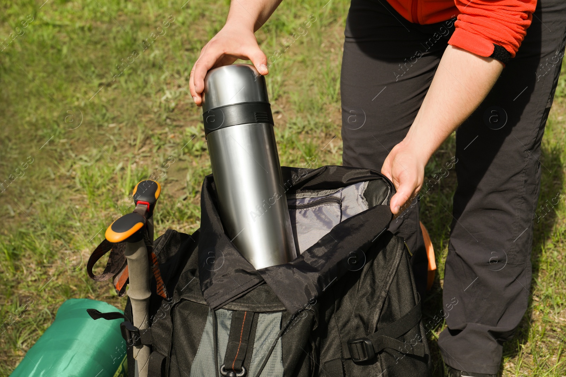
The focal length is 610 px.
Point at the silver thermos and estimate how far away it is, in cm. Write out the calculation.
Position in the image: (247, 165)
Edges: (226, 65), (267, 265)
Size in the image = √((267 − 226)² + (265 − 65)²) = 204 px
Actual size ≈ 27.7 cm
Depth = focal length × actual size / size in the image = 610 × 27.7 / 204 = 82.8 cm
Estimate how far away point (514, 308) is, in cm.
101.0
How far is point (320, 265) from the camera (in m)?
0.75
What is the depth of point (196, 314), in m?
0.77
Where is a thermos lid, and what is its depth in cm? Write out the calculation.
Position in the image: (233, 86)
Edges: (202, 91), (265, 81)
Size in the image = √((265 − 202)² + (91 − 81)²) = 64 px
Actual size ≈ 8.5 cm
Depth = focal length × actual size / size in the image = 610 × 8.5 / 64 = 81.0 cm
